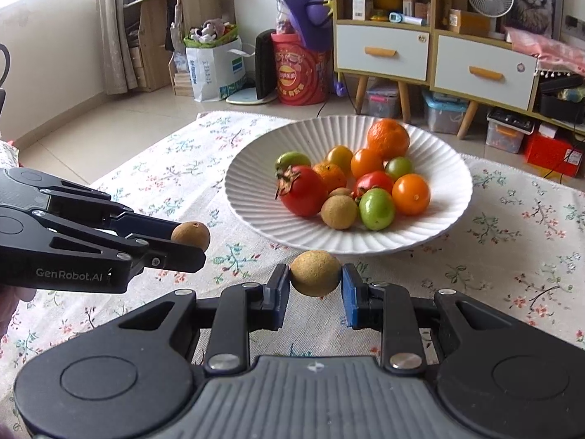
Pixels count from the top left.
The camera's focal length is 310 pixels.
The real-world width of the green fruit @ column 375, row 207 is close to 2.4 centimetres.
Of the orange tomato @ column 412, row 194 and the white ribbed plate, the one in front from the camera's view is the orange tomato.
A grasp on the orange tomato @ column 412, row 194 requires a jaw opening of about 2.8 centimetres.
